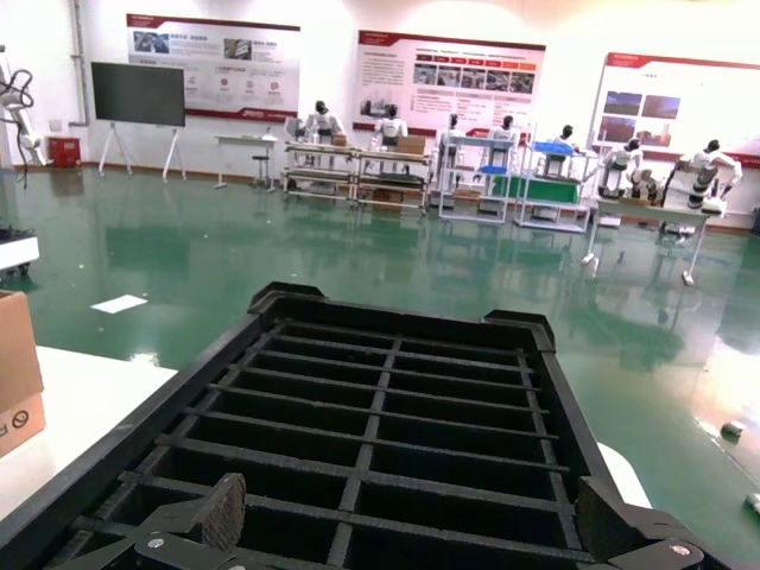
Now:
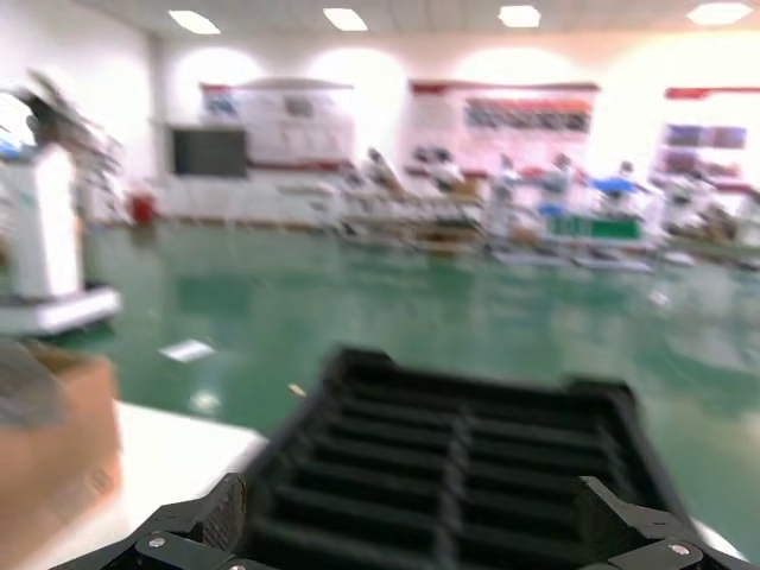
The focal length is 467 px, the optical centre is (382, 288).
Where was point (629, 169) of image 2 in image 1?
[570, 133]
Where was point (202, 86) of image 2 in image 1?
[130, 18]
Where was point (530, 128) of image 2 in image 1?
[477, 87]
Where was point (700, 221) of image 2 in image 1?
[631, 187]
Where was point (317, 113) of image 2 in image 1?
[260, 57]
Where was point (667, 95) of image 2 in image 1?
[609, 60]
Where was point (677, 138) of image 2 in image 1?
[616, 105]
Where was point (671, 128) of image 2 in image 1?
[611, 95]
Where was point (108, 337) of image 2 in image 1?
[31, 288]
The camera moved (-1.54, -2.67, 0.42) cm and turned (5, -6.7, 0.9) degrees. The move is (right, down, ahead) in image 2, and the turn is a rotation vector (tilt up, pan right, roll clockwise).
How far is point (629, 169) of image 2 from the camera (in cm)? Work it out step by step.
Same point in image 1: (570, 133)
Lens distortion: small
Without the rotation = (570, 133) rotated by (-5, 6.7, -0.9) degrees = (629, 166)
Parallax in y = 166 - 169 = -3 px, too small to triangulate
Estimated depth: about 557.2 cm
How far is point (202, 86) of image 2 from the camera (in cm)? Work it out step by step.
Same point in image 1: (130, 18)
Lens distortion: small
Without the rotation = (130, 18) rotated by (-5, 6.7, -0.9) degrees = (202, 85)
Parallax in y = 85 - 86 = -1 px, too small to triangulate
Estimated depth: about 673.0 cm
